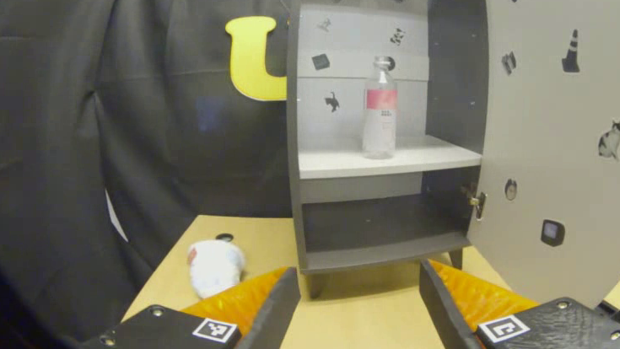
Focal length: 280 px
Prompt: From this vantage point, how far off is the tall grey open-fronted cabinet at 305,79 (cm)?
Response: 63.6 centimetres

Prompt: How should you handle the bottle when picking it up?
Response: Grip it gently around the middle and keep it upright so it isn't crushed or tipped.

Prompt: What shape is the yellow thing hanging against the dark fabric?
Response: Curved, like a letter U or J

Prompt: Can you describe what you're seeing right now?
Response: I see an open grey cabinet with a clear bottle on its white shelf, standing on a light wooden surface in front of black fabric, with a white object on the left and my gripper's orange fingers in the foreground.

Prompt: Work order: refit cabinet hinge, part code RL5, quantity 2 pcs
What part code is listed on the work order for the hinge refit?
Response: The part code listed is RL5.

